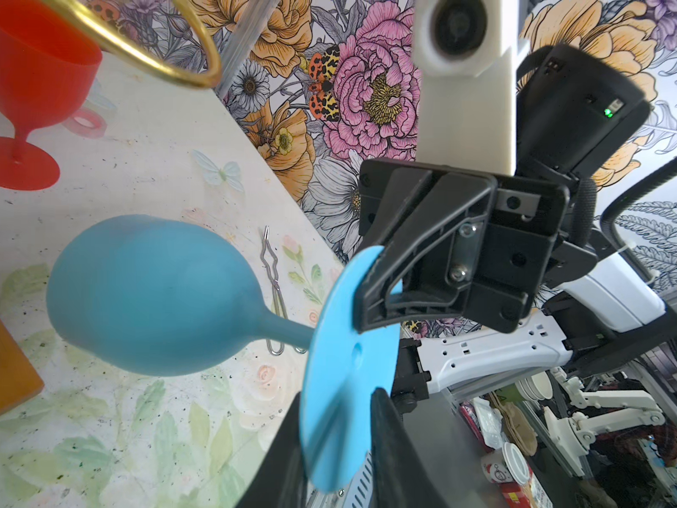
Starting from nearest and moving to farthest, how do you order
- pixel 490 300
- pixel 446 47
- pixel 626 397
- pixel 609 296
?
pixel 446 47
pixel 490 300
pixel 609 296
pixel 626 397

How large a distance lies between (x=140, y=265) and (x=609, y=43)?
0.745 m

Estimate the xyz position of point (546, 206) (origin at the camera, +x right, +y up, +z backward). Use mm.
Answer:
(94, 20, -126)

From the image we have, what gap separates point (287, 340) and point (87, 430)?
0.892ft

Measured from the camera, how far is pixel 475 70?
11.3cm

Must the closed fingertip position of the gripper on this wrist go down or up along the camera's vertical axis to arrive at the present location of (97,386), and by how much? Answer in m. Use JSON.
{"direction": "down", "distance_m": 0.073}

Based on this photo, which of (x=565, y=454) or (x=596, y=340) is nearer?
(x=596, y=340)

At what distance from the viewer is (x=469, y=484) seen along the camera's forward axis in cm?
60.8

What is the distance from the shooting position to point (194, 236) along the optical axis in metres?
0.146

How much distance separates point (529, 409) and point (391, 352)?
1.212 meters

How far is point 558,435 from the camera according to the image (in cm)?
104.5

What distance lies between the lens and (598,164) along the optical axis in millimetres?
180

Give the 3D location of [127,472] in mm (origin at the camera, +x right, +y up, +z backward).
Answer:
(-193, -186, -270)

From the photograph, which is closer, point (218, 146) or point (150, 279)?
point (150, 279)

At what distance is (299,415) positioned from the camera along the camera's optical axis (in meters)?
0.080

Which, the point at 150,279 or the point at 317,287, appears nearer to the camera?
the point at 150,279

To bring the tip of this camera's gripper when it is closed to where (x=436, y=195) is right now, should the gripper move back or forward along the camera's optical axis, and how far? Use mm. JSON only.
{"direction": "forward", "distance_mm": 24}

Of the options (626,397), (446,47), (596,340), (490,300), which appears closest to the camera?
(446,47)

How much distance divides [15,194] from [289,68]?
0.597m

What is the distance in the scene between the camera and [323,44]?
0.667m

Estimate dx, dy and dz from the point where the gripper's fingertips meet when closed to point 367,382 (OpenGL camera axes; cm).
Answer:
(1.0, 0.2, -1.6)

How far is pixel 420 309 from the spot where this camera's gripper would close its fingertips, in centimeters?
5.5

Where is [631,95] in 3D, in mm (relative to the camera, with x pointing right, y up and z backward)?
(157, 79, -148)

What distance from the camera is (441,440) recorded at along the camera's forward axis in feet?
2.040

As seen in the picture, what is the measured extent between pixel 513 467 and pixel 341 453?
0.766 meters

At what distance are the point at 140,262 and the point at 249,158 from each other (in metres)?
0.605

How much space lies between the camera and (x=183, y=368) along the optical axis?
137 mm
